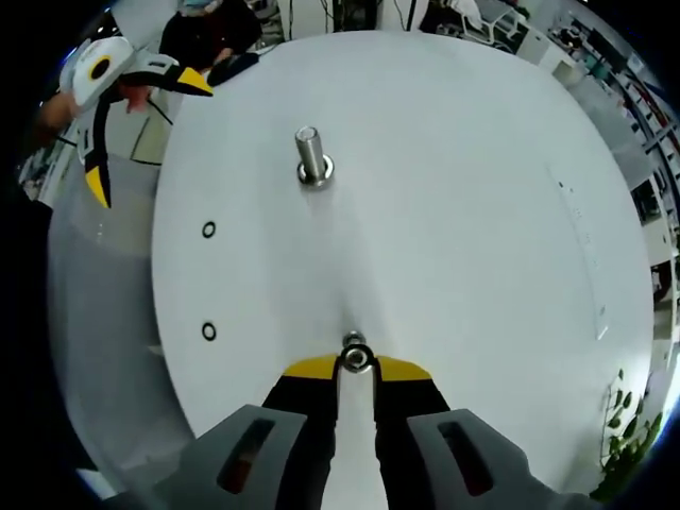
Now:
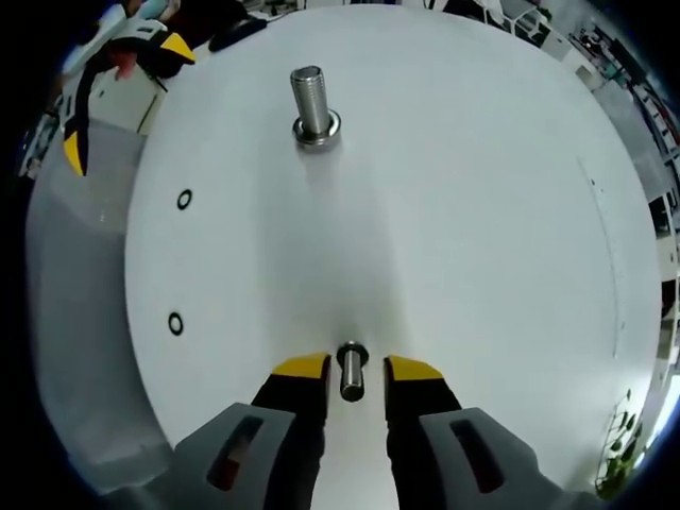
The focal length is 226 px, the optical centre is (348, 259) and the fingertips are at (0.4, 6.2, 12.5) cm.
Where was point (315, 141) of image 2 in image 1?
[314, 183]
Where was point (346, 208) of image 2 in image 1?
[342, 235]
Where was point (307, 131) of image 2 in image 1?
[308, 174]
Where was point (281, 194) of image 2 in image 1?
[290, 226]
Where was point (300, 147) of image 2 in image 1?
[302, 186]
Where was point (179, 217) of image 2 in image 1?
[204, 244]
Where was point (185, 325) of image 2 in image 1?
[217, 332]
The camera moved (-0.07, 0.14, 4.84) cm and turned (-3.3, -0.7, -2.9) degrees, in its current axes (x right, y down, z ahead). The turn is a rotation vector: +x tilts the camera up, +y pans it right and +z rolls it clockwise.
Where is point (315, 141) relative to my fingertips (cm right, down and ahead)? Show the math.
Match in image 1: (314, 183)
Lens distortion: too large to triangulate
Depth ≈ 14.1 cm
Right of the camera ≈ -2.3 cm
Down from the camera ≈ -8.2 cm
Offset = (right, down, depth) − fingertips = (-2.3, -8.2, 14.1) − (0.4, 6.2, 12.5) = (-2.7, -14.4, 1.6) cm
Between the fingers? no
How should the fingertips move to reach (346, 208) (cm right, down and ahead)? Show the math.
Match in image 1: (342, 235)
Lens distortion: small
Corrected for the turn = (342, 235) rotated by (3.3, 0.7, 2.9) degrees = (346, 222)
Disparity in y = 222 − 208 = 14 px
Pixels from centre = 222 − 259 = -37 px
Depth = (focal length × move down − pixels from centre × move ahead) ÷ disparity = (226 × 0.14 − (-37) × 4.84) ÷ 14 = (31.64 − (-179.08)) ÷ 14 = 210.72 ÷ 14 = 15.1 cm
Right of the camera = (x − centre x) × depth ÷ focal length = (346 − 348) × 15.1 ÷ 226 = -0.1 cm
Down from the camera = (y − centre y) × depth ÷ focal length = (208 − 259) × 15.1 ÷ 226 = -3.4 cm
Offset = (right, down, depth) − fingertips = (-0.1, -3.4, 15.1) − (0.4, 6.2, 12.5) = (-0.5, -9.6, 2.6) cm
Between the fingers? no
